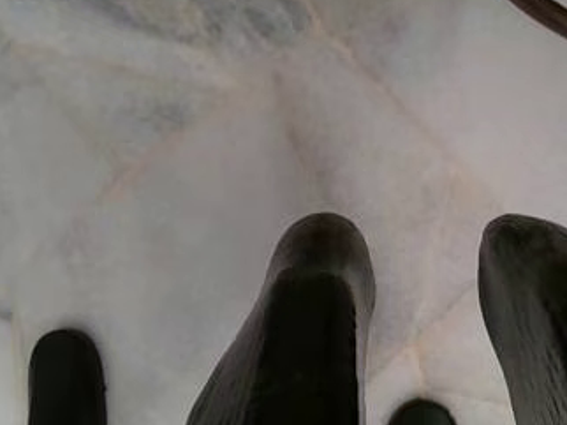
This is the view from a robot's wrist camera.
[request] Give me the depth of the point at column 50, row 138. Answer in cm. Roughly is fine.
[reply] 76 centimeters.
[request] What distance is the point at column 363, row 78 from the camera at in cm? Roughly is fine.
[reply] 71 centimeters.
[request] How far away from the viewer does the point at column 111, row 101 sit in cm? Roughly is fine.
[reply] 75 centimeters.
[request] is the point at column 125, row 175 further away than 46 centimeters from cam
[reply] Yes.
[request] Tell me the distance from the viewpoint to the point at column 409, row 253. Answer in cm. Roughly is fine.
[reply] 67 centimeters.
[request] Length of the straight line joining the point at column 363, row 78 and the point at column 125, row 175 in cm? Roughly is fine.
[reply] 26 centimeters.
